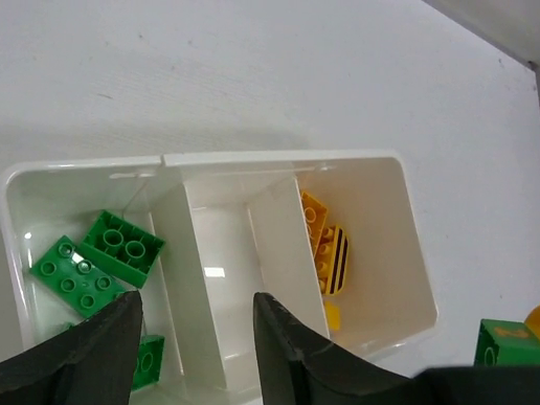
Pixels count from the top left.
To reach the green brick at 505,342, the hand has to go right.
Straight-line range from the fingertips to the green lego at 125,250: 13 cm.
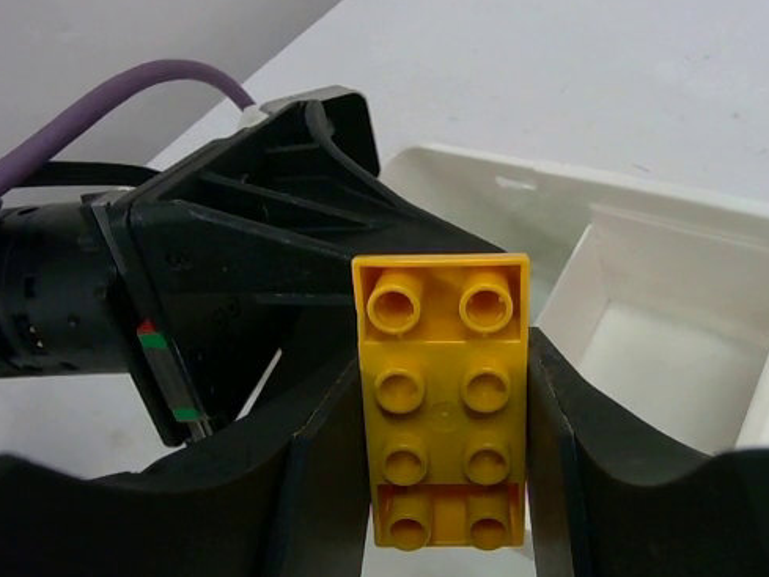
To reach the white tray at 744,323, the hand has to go right.
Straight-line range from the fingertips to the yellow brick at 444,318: 3 cm.
